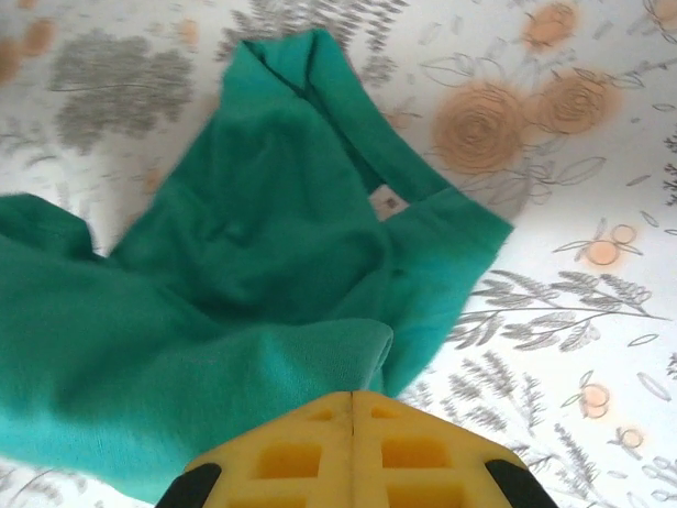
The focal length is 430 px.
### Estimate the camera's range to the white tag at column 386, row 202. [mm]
Approximately 213 millimeters.

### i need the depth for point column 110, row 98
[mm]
290 millimeters, roughly.

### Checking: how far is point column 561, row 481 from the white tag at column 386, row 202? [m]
My estimate is 0.144 meters.

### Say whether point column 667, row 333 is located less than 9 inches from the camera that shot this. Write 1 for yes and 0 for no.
1

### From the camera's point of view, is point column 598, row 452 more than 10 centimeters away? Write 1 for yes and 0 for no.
1

